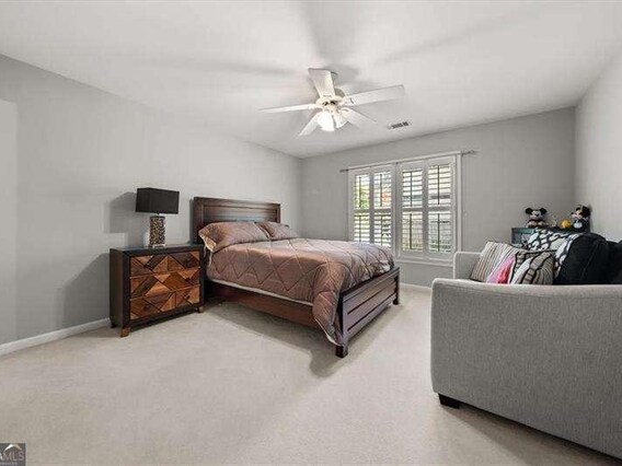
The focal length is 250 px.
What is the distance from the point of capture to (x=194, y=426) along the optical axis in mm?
1349

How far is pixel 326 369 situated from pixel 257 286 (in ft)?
3.64

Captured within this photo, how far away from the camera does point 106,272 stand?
2.68 meters

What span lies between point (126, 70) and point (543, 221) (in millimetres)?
4912

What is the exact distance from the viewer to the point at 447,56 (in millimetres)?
2120

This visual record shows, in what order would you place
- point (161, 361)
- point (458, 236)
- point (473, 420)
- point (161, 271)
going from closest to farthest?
point (473, 420) < point (161, 361) < point (161, 271) < point (458, 236)

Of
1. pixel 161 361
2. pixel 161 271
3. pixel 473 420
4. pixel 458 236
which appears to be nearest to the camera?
pixel 473 420

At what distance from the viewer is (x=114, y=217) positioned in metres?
2.72

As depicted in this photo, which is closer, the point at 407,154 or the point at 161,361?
the point at 161,361

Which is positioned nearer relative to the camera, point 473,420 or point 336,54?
point 473,420

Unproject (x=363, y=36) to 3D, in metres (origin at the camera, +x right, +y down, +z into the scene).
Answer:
(0.38, -1.44, 1.87)

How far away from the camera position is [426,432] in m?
1.32

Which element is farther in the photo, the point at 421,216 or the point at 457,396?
the point at 421,216

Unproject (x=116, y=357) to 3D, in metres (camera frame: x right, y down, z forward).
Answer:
(-1.57, 1.00, 2.04)

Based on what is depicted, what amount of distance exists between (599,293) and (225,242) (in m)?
3.11

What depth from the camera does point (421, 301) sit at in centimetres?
348

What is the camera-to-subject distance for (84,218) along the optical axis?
2516mm

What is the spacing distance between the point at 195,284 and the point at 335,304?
1804mm

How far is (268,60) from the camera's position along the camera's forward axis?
84.3 inches

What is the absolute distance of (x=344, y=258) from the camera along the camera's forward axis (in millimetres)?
2326

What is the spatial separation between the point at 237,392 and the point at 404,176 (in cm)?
384

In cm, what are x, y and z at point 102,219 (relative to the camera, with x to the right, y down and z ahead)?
(-218, -14, 264)

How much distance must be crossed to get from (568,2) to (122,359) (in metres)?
3.98
